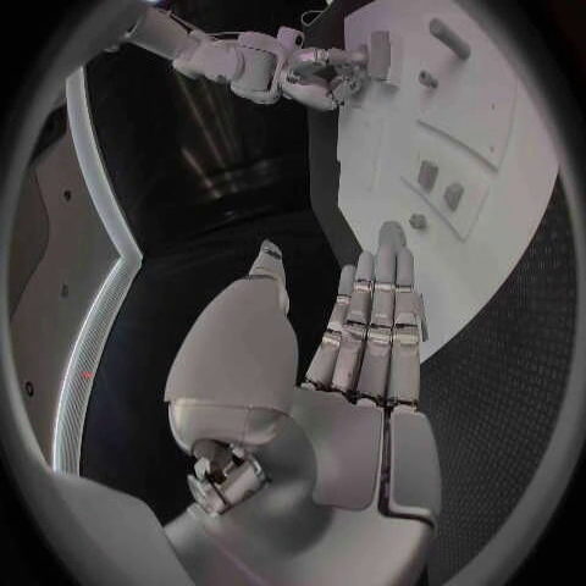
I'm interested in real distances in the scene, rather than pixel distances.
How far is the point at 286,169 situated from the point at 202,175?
2.146 feet

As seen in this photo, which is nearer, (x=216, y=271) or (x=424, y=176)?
(x=424, y=176)

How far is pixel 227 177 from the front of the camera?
1101mm

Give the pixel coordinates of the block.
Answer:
(381, 55)

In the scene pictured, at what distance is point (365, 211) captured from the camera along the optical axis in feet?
1.008

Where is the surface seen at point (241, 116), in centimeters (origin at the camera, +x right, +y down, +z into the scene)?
(-34.1, -91.4, 80.8)

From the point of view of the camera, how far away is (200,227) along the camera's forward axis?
4.415 feet

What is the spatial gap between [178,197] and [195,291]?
2.229 ft

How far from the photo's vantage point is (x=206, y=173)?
1.042 m

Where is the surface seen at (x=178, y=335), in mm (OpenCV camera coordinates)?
(-731, 212, 891)

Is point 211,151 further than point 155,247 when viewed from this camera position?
No

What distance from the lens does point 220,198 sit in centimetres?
120.6

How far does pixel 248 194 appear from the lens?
123.8 cm

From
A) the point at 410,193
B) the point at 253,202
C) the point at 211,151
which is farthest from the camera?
the point at 253,202

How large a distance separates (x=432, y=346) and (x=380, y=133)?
0.273 m

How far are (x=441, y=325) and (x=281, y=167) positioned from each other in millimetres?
1283

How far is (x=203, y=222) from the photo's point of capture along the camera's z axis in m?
1.317

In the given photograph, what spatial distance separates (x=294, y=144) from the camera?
1.003 meters
